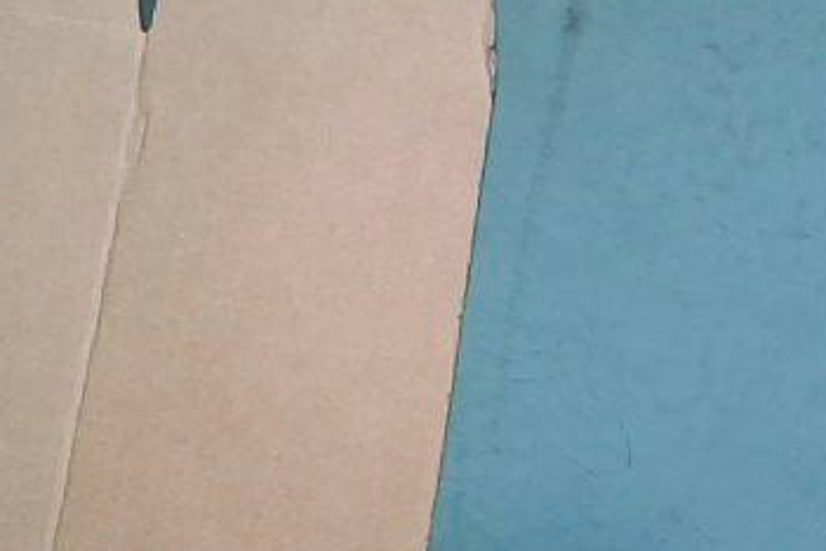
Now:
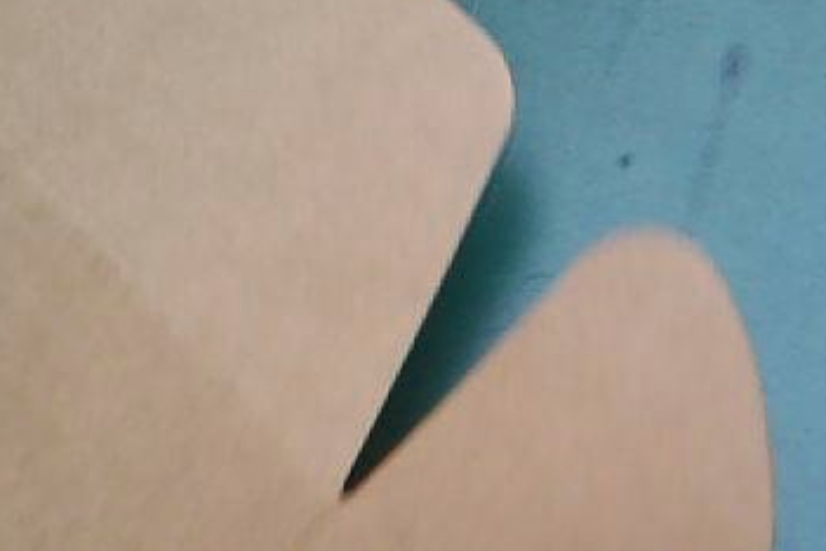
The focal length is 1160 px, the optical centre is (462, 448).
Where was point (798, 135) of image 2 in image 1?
[637, 84]
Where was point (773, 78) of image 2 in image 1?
[610, 31]
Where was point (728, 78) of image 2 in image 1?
[569, 33]
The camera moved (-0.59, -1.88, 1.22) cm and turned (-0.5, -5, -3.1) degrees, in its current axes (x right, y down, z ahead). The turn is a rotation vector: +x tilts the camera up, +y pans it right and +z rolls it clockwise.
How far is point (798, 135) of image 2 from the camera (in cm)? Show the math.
Same point in image 1: (637, 84)
Lens distortion: small
Without the rotation = (637, 84) rotated by (0.5, 5, 3.1) degrees = (763, 79)
Parallax in y = 79 - 135 = -56 px
Pixels from centre = 79 - 448 = -369 px
Depth = (focal length × move down - pixels from centre × move ahead) / parallax = (1160 × (-1.88) - (-369) × 1.22) / (-56) = (-2180.8 - (-450.18)) / (-56) = -1730.62 / (-56) = 30.9 cm
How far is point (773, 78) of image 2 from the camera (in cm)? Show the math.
Same point in image 1: (610, 31)
Lens distortion: small
Without the rotation = (610, 31) rotated by (0.5, 5, 3.1) degrees = (738, 24)
Parallax in y = 24 - 78 = -54 px
Pixels from centre = 24 - 448 = -424 px
Depth = (focal length × move down - pixels from centre × move ahead) / parallax = (1160 × (-1.88) - (-424) × 1.22) / (-54) = (-2180.8 - (-517.28)) / (-54) = -1663.52 / (-54) = 30.8 cm
